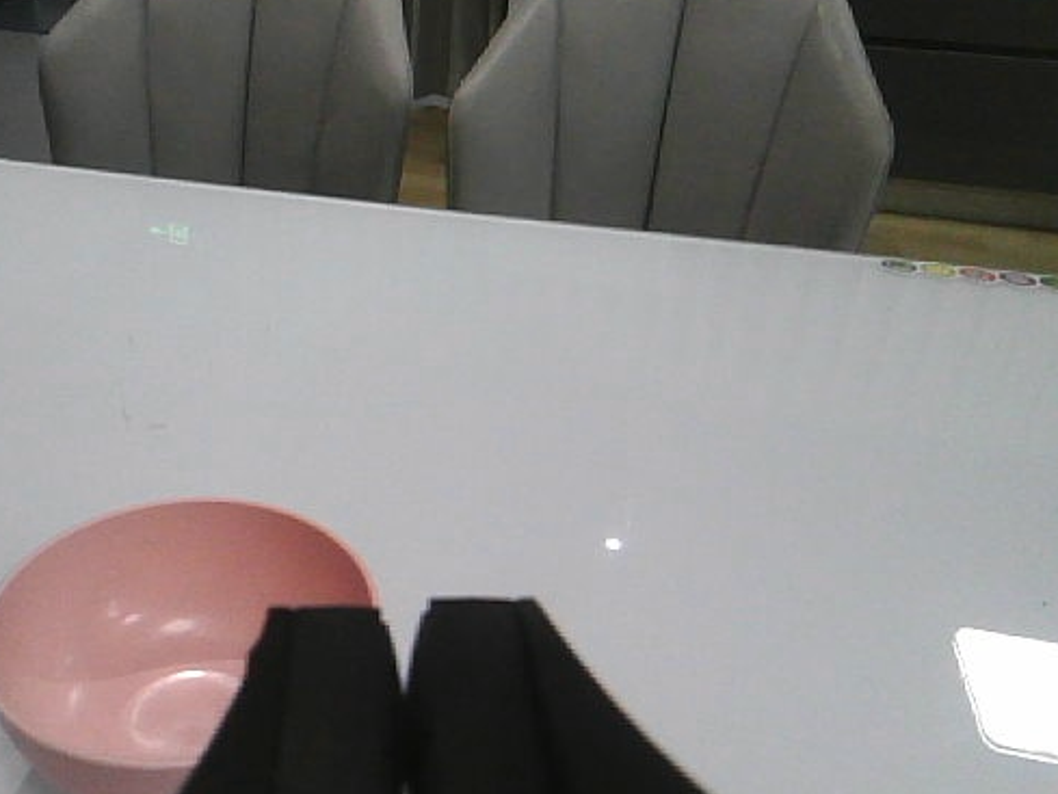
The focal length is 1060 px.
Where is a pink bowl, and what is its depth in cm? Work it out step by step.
Pixel: (159, 637)
Opposite edges: (24, 754), (276, 510)
Size in the image = √((276 - 24)² + (754 - 510)²) = 351 px
Physical size ≈ 13.0 cm
Depth = focal length · physical size / size in the image = 1060 · 13.0 / 351 = 39.3 cm
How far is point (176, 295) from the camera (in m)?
0.730
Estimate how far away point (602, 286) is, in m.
0.764
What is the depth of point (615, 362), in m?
0.665
